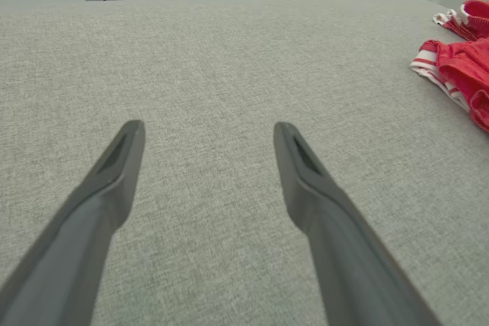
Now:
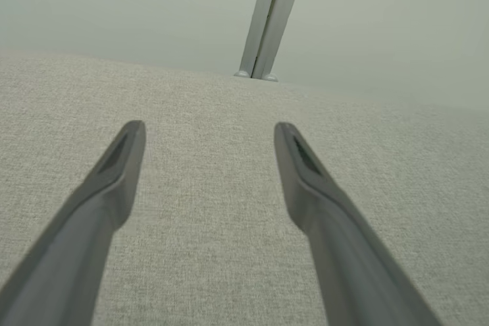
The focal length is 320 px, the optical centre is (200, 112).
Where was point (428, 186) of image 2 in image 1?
[276, 79]
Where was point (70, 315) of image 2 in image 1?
on the gripper
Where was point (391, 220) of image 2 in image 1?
[230, 132]
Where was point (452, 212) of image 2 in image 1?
[304, 101]
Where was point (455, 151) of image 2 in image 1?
[307, 35]
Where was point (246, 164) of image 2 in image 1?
[27, 113]
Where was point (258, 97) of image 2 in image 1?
[68, 21]
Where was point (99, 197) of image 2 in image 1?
on the gripper
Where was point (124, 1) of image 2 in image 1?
out of view
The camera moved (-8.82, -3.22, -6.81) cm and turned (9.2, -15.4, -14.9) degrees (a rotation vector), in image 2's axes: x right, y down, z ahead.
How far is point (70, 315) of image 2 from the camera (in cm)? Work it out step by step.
Match in image 1: it moves with the camera, so can't triangulate
Estimated depth ≈ 5.8 cm
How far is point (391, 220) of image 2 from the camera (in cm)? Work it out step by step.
Match in image 1: (230, 132)
Lens distortion: small
Corrected for the turn = (230, 132) rotated by (-9.2, 15.4, 14.9) degrees = (308, 207)
Shift in x = 308 - 391 = -83 px
Pixels from centre = 308 - 200 = 108 px
Depth = (focal length × move right - pixels from centre × move ahead) / shift = (320 × (-8.82) - 108 × (-6.81)) / (-83) = (-2822.4 - (-735.48)) / (-83) = -2086.92 / (-83) = 25.1 cm
